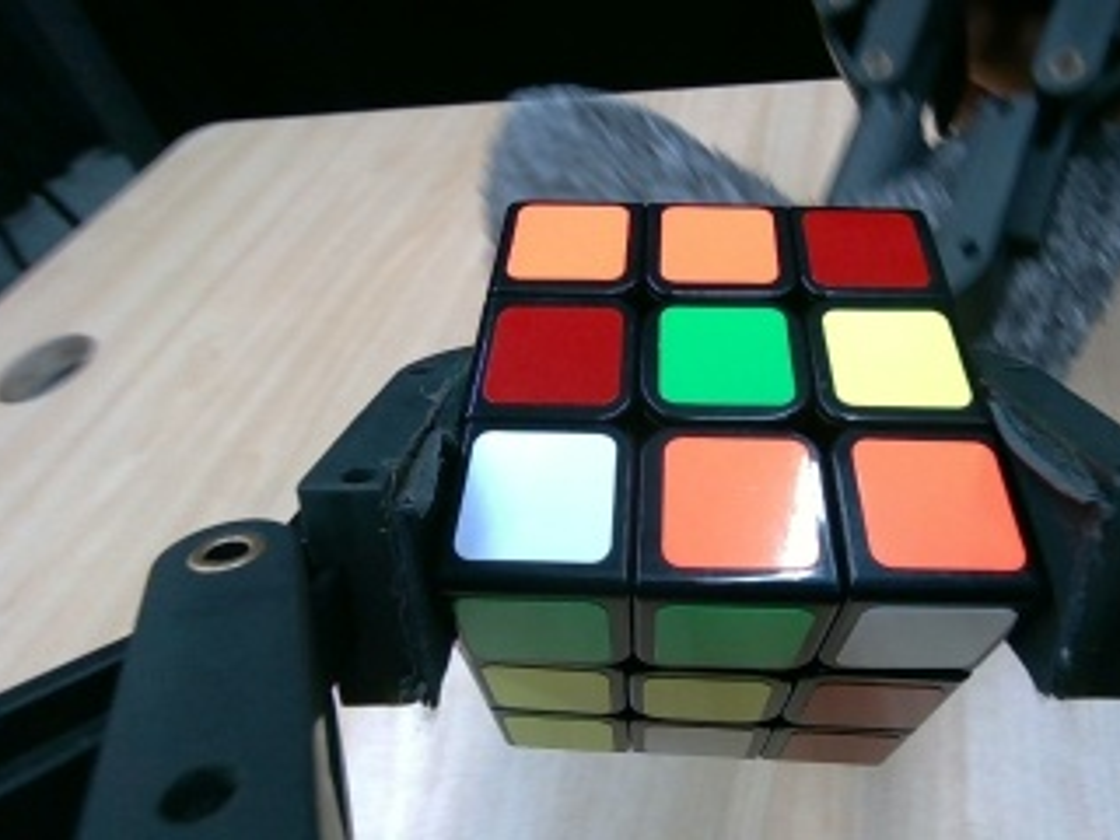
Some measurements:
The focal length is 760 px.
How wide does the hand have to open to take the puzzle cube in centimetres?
around 6.0 centimeters
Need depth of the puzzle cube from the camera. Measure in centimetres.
around 8.6 centimeters
